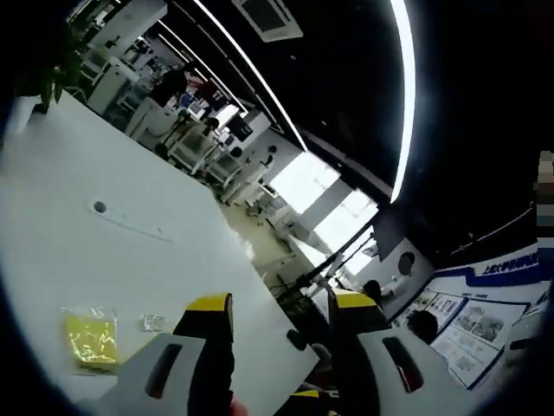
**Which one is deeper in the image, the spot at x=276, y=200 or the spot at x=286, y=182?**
the spot at x=286, y=182

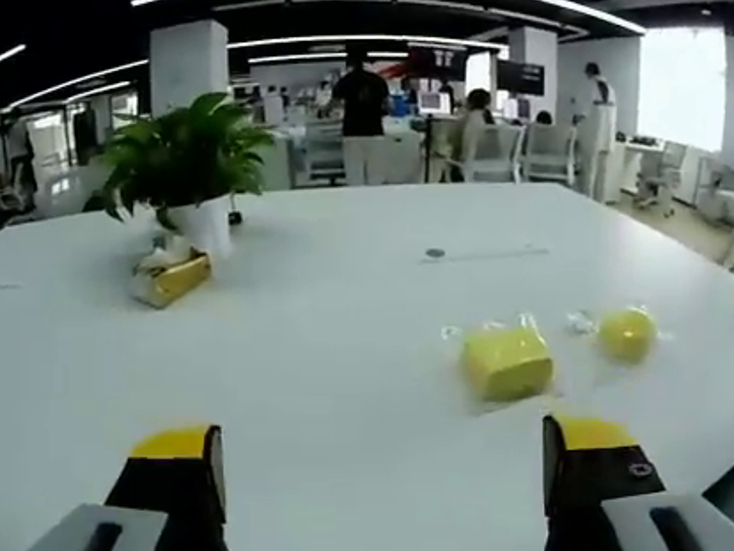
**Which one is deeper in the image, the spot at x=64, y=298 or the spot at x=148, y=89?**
the spot at x=148, y=89

